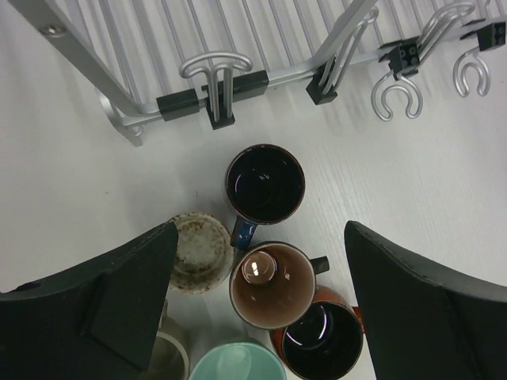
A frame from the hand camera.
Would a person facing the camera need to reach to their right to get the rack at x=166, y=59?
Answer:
yes
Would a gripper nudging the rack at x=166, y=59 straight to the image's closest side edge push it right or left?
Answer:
left
